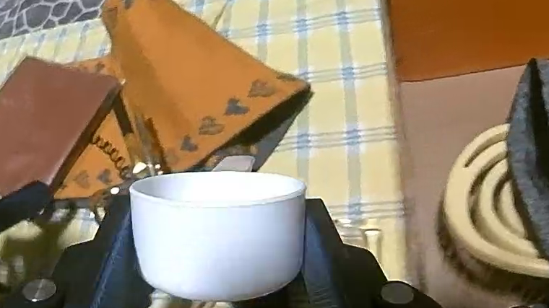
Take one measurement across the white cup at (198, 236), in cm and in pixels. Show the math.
Physical span ~ 4.0 cm
Edges: (133, 236), (303, 236)
Span in the image = 303 - 133 = 170 px
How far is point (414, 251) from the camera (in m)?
0.194
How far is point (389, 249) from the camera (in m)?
0.200
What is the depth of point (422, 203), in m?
0.207
